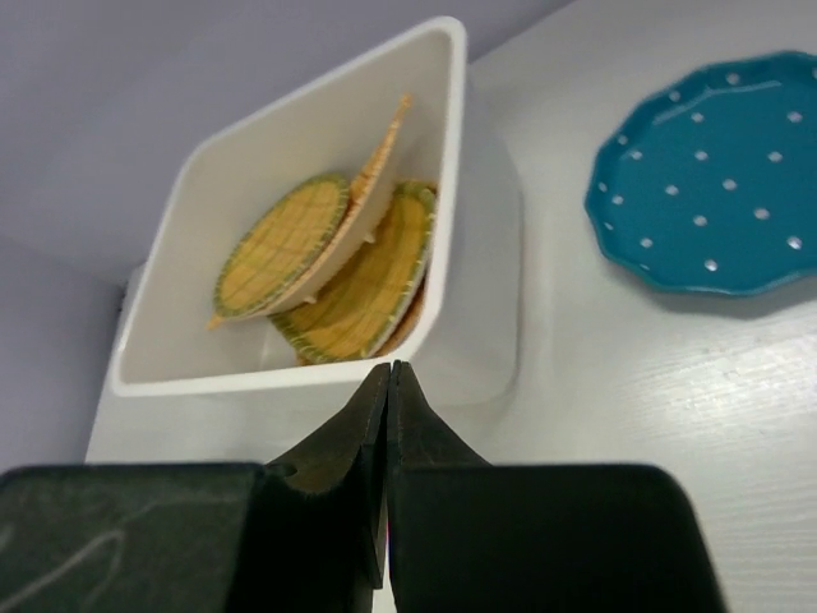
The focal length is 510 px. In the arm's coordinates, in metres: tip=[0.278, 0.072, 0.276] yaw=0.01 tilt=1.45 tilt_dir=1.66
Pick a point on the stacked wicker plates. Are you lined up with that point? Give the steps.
Stacked wicker plates: pixel (364, 287)
Where the gripper would land, going straight down: (624, 506)
Offset right in the picture ≈ -0.162 m
Offset up in the picture ≈ 0.192 m
Picture right, in the arm's axes = (cos(yaw), sin(yaw)) = (cos(0.01), sin(0.01)) = (1.000, 0.010)
Picture up, in the arm's axes = (-sin(yaw), cos(yaw)) = (-0.010, 1.000)
Move = offset right × picture right + offset up × picture up = -0.162 × (1.000, 0.010) + 0.192 × (-0.010, 1.000) = (-0.164, 0.190) m
Target = tip + move = (0.278, 0.072) + (-0.164, 0.190) = (0.114, 0.262) m
Distance to move = √((-0.164)² + 0.190²) = 0.251 m
Lined up (within 0.02 m)? 0.251 ≥ 0.02, so no
